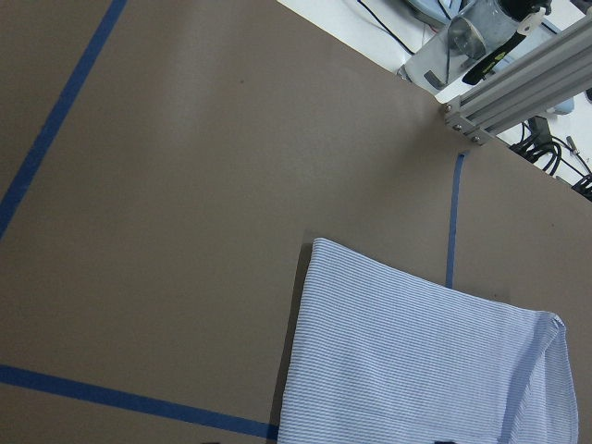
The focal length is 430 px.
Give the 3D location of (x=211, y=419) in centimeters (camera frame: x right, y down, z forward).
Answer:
(-6.1, 14.1, 31.0)

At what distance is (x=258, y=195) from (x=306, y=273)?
81 mm

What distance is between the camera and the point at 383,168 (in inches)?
18.20

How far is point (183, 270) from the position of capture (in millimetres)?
329

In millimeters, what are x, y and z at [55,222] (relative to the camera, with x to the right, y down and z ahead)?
(-166, -1, 296)

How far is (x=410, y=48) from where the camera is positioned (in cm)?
71.2

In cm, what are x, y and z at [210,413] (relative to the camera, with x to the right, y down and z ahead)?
(-6.2, 13.6, 31.1)

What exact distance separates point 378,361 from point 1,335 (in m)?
0.290

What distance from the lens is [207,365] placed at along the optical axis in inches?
12.56

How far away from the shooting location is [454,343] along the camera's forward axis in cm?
43.7

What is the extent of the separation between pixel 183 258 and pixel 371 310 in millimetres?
180

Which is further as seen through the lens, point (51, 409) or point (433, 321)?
point (433, 321)

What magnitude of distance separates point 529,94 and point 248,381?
407 millimetres

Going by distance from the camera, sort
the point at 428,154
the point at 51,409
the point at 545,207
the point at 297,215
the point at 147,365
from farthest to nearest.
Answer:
the point at 545,207 > the point at 428,154 > the point at 297,215 > the point at 147,365 > the point at 51,409

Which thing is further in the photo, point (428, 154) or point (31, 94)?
point (428, 154)

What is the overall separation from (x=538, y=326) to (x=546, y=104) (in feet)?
0.839

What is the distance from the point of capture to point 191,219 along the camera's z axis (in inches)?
13.54

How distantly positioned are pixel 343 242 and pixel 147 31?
25.6 cm

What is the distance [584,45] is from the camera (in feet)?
1.294

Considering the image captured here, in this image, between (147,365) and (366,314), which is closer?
(147,365)

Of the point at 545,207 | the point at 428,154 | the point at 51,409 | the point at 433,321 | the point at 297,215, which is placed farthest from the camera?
the point at 545,207

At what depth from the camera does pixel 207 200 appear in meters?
0.355

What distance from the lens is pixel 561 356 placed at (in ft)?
1.678
